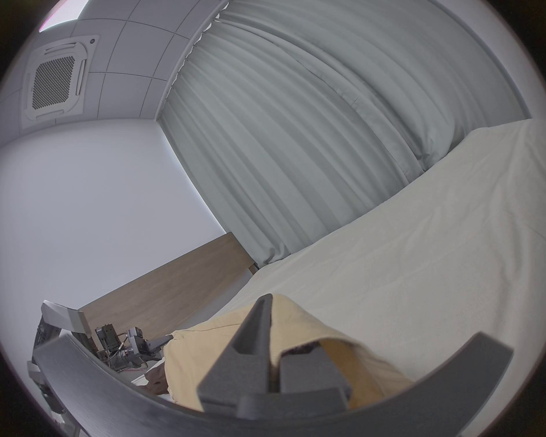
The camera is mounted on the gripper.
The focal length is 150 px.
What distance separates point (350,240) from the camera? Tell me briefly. The depth of point (350,240) is 0.650 m.
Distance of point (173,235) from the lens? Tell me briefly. Looking through the camera, point (173,235) is about 1.134 m away.
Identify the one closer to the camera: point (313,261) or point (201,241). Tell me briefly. Looking at point (313,261) and point (201,241), the camera sits closer to point (313,261).
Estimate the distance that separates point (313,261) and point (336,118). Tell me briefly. Straight-line distance, point (313,261) to point (336,118): 0.852 m.
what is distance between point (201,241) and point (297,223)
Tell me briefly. As the crow flies, point (201,241) to point (297,223) is 0.876 m.
